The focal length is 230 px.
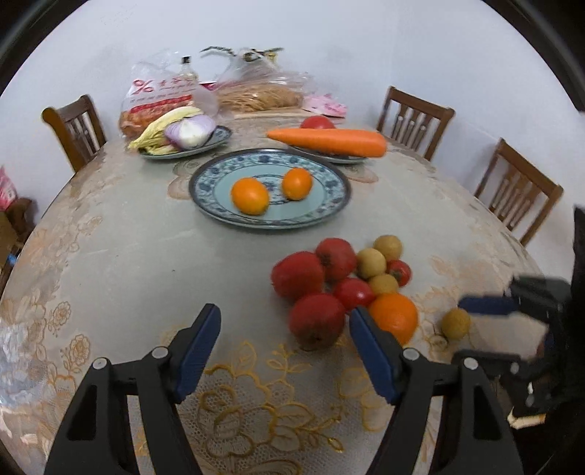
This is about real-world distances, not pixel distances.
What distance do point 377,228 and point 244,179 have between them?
141 millimetres

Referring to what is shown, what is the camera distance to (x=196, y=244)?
18.0 centimetres

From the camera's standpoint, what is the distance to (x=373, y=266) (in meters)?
0.152

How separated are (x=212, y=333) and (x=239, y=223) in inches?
3.75

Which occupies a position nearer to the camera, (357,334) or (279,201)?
(357,334)

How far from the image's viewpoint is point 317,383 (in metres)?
0.110

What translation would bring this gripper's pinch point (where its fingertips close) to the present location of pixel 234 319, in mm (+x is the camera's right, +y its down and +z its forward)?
(-31, 10, 6)

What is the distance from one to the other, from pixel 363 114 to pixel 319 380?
62.40 inches

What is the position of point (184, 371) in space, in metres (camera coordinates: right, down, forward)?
(-0.036, 0.045, 0.067)

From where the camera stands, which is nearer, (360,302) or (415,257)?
(360,302)

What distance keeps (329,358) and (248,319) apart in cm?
5.6

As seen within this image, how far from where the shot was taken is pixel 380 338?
82 mm

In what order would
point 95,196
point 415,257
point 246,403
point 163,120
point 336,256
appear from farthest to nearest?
point 163,120, point 95,196, point 415,257, point 336,256, point 246,403

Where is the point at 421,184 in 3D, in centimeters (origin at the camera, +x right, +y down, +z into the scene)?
(23.8, -11.3, 32.3)

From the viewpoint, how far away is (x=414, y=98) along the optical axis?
80.2 centimetres

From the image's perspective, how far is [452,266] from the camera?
186mm

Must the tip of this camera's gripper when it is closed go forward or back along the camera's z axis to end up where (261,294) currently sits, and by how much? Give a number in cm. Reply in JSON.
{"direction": "forward", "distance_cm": 2.1}

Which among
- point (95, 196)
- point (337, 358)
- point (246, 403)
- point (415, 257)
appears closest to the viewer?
point (246, 403)

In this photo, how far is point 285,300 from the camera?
0.150 metres

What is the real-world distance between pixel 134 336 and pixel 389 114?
1.481 metres

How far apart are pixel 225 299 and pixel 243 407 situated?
0.240ft

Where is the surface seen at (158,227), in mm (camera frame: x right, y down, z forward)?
(-122, -22, 193)

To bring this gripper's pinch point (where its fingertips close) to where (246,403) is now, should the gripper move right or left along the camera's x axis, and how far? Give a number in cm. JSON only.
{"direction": "left", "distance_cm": 1.9}

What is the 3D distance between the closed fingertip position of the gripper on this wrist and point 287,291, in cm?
1.1

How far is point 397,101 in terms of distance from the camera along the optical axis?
884 mm

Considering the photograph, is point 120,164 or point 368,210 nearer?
point 368,210

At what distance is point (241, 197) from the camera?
0.614 feet
